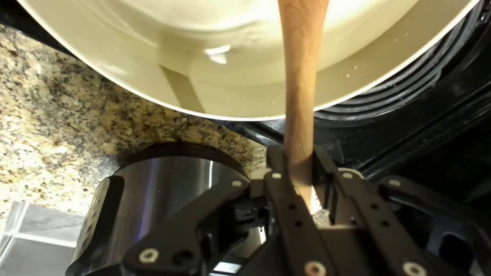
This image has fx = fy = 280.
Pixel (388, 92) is 67 mm above the work surface.
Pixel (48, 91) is 0 mm above the work surface.
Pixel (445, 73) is 59 mm above the work surface.
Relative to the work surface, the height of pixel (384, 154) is 58 mm.
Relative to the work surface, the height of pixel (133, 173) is 60 mm.
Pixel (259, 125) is 54 mm above the work surface.
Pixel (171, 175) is 71 mm above the work surface.
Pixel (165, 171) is 66 mm above the work surface.
